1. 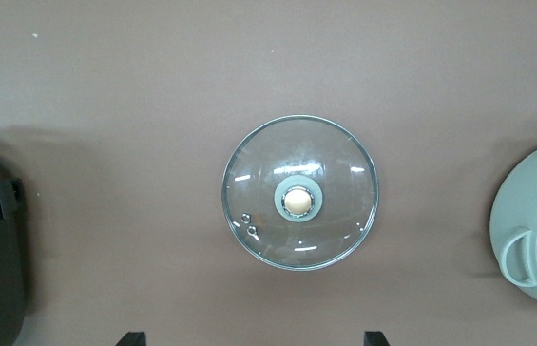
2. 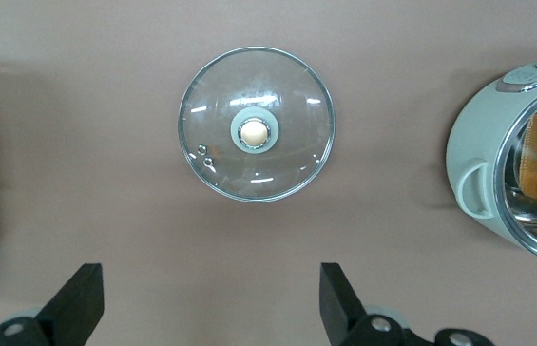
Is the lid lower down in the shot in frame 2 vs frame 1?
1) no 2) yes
1) no
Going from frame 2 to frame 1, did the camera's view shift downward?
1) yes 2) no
2) no
